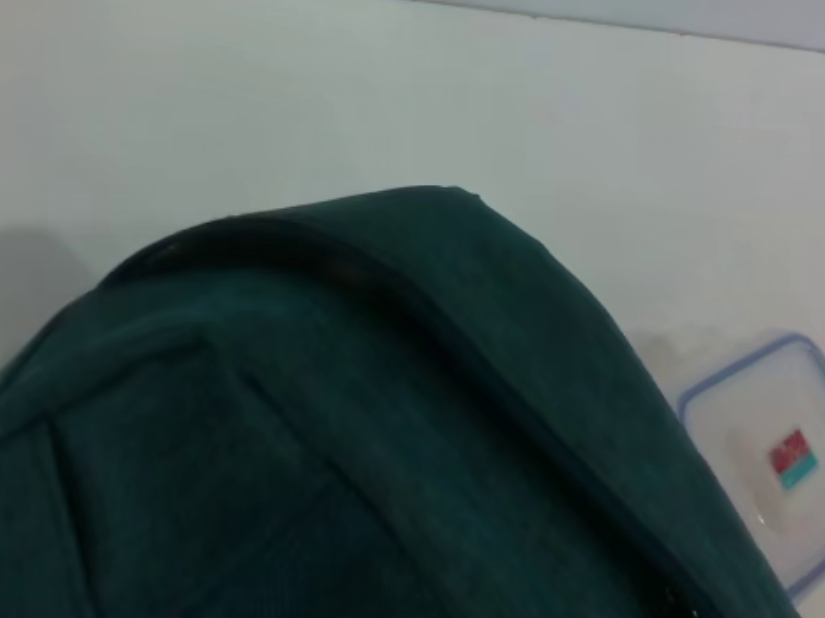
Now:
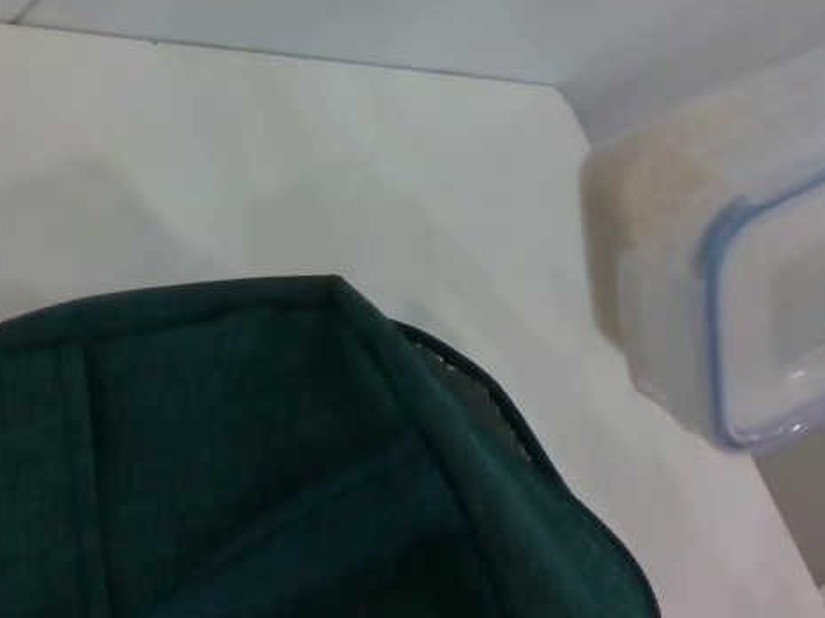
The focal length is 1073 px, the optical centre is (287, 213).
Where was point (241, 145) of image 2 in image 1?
[617, 120]
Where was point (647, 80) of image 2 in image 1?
out of view
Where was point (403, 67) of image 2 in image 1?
[788, 47]
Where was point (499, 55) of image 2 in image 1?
out of view
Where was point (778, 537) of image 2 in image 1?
out of view
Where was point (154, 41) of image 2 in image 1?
[534, 16]
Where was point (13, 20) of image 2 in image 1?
out of view
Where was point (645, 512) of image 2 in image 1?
out of view
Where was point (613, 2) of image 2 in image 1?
out of view
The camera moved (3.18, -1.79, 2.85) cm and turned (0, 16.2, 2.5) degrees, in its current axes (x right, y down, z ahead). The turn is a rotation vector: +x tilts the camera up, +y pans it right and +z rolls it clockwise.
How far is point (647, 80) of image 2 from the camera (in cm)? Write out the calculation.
Same point in image 1: out of view, so can't triangulate
Depth ≈ 104.3 cm
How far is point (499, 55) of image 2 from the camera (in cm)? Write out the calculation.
Same point in image 1: out of view, so can't triangulate
Depth ≈ 81.7 cm
